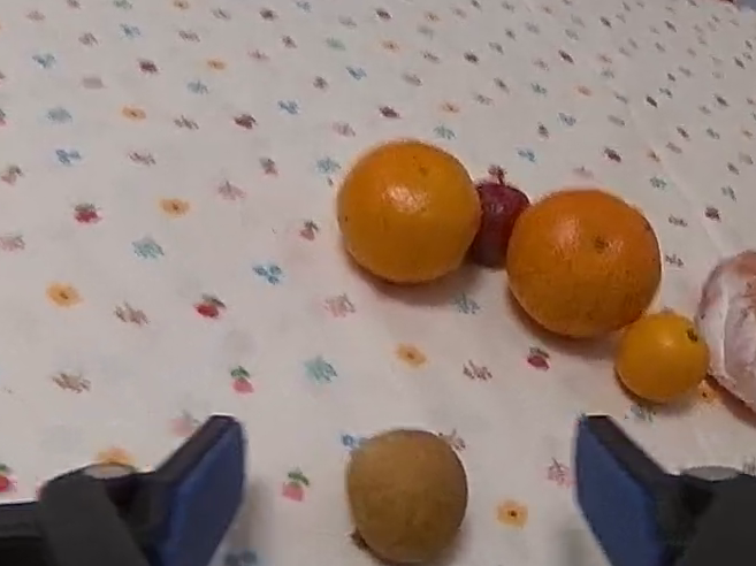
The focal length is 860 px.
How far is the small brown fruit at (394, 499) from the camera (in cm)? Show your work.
Physical size ≈ 2.4 cm
Edges: (346, 499), (468, 499)
Apparent size = 468 − 346 = 122 px
Distance from the camera = focal length × physical size ÷ apparent size = 860 × 2.4 ÷ 122 = 16.9 cm
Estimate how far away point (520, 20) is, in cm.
42.2
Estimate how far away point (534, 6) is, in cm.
44.3
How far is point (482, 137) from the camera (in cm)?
31.5
